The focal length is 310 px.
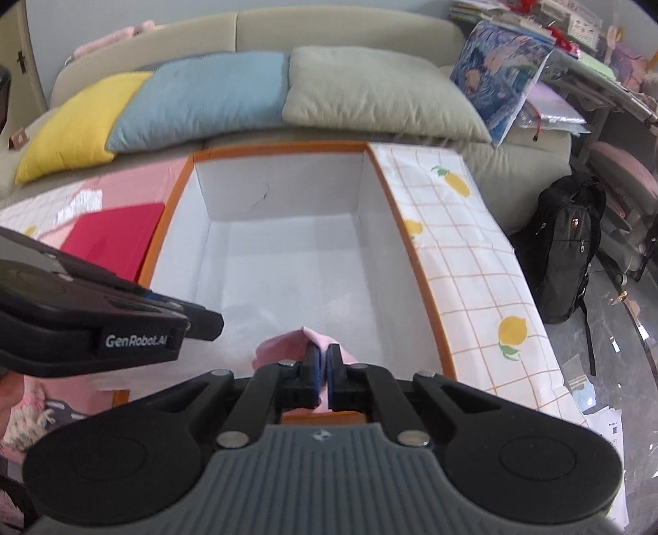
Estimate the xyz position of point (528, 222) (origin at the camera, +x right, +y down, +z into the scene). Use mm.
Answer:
(594, -160, 749)

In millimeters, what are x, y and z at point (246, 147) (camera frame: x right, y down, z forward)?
(-90, -148, 324)

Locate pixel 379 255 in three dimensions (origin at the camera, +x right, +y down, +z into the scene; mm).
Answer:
(57, -22, 322)

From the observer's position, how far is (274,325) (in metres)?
0.31

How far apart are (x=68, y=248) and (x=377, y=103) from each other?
0.56m

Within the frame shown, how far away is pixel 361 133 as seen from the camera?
1.918 ft

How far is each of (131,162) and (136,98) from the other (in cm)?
17.5

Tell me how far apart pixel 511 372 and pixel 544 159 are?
70.3 cm

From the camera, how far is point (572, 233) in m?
0.60

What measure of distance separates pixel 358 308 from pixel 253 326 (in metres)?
0.11

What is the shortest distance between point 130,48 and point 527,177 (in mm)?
1556

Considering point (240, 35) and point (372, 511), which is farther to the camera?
point (240, 35)

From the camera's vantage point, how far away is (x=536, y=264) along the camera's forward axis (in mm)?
669

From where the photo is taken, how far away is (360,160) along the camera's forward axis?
13.86 inches

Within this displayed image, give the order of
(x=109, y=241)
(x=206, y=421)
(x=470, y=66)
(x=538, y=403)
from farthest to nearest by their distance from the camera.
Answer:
(x=470, y=66), (x=538, y=403), (x=109, y=241), (x=206, y=421)

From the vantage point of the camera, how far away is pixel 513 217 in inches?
29.40

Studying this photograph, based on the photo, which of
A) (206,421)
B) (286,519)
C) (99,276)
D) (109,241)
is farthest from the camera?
(109,241)

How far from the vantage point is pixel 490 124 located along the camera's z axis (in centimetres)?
62.4

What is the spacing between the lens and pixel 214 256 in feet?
1.21

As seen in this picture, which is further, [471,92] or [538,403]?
[471,92]

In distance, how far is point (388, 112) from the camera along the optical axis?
0.53 meters

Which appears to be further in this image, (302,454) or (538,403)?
(538,403)

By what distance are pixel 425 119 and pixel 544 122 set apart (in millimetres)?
396
